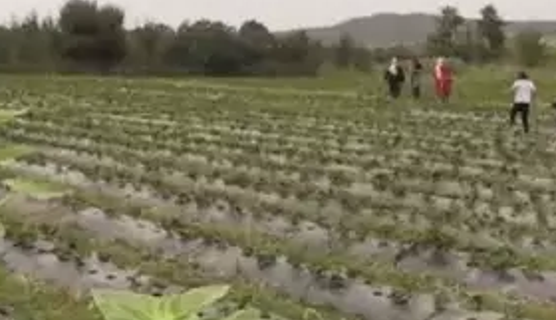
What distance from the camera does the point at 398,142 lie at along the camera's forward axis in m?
16.4

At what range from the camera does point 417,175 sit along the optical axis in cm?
1253

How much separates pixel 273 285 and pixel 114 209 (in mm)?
2997

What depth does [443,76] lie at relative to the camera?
1046 inches

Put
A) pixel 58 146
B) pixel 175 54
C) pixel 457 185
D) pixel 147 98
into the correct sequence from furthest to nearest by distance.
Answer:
pixel 175 54, pixel 147 98, pixel 58 146, pixel 457 185

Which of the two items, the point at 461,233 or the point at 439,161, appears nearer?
the point at 461,233

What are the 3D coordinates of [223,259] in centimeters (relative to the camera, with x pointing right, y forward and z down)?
(-38, 799, 69)

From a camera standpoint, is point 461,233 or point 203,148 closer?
point 461,233

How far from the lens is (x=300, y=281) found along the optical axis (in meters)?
7.27

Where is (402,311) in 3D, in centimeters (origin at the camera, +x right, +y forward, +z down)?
(69, 634, 84)

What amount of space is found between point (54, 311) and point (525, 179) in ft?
22.6

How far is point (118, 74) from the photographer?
138 feet

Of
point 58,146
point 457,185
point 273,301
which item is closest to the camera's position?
point 273,301

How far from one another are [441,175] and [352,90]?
21.1 meters

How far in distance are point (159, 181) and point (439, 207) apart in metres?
3.23

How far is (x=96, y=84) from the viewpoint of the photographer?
1366 inches

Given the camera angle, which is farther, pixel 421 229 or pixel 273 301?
pixel 421 229

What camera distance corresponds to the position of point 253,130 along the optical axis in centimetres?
1892

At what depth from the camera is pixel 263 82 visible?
126ft

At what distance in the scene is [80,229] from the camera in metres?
9.21

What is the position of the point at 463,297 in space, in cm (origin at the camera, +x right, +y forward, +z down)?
(107, 652, 79)

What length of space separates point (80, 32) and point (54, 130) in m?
24.7

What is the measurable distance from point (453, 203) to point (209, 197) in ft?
7.51
